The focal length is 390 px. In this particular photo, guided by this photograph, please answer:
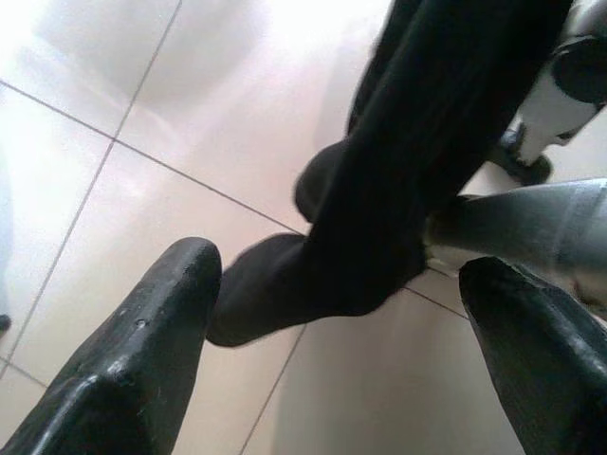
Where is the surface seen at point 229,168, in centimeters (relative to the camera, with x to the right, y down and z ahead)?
(-14.6, -11.2, 73.4)

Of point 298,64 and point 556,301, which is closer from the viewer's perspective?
point 556,301

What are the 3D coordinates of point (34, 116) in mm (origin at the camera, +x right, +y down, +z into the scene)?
(-591, -242, 828)

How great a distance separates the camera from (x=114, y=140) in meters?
0.787

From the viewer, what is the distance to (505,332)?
7.6 centimetres

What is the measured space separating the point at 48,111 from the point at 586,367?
1.008 meters

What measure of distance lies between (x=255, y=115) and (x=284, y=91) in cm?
7.0

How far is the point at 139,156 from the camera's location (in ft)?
2.539

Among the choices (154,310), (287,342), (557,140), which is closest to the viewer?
(154,310)

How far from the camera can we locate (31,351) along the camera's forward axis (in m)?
0.811

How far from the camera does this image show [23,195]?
825 mm

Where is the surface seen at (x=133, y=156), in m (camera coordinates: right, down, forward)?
(-0.352, -0.143, 0.777)

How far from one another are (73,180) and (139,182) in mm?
158

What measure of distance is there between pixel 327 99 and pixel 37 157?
637mm

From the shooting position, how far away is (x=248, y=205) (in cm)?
72.6

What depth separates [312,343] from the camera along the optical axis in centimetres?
69.6

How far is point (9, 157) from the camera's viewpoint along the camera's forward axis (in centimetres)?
83.5

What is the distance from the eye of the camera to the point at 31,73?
2.737 feet

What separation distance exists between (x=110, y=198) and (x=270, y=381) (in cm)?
48.8

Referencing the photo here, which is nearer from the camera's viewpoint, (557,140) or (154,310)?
(154,310)

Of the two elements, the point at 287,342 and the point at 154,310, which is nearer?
the point at 154,310

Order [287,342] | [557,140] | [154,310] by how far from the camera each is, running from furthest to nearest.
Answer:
[287,342] → [557,140] → [154,310]

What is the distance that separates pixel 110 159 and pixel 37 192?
7.43 inches
